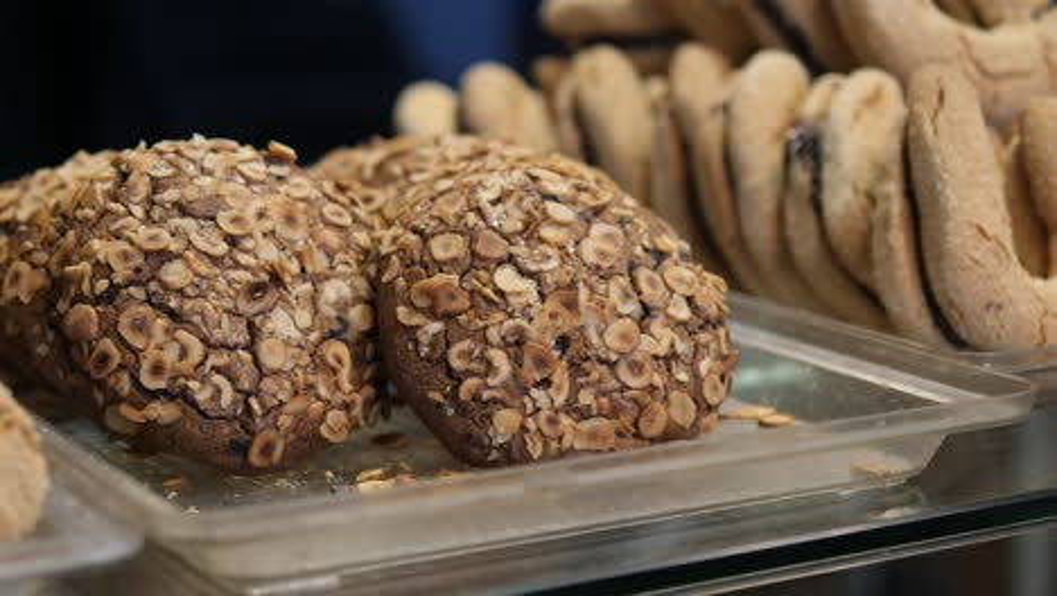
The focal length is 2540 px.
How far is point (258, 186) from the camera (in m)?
0.764
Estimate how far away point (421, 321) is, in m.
0.742
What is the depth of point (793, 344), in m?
0.863
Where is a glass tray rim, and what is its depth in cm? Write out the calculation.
Pixel: (592, 468)
Endpoints: (111, 509), (1033, 387)
Span in pixels = √((1033 - 111)² + (509 - 387)²) = 930 px
True span ≈ 25.0 cm
Distance = focal length · true span / span in pixels = 2540 · 25.0 / 930 = 68.3 cm
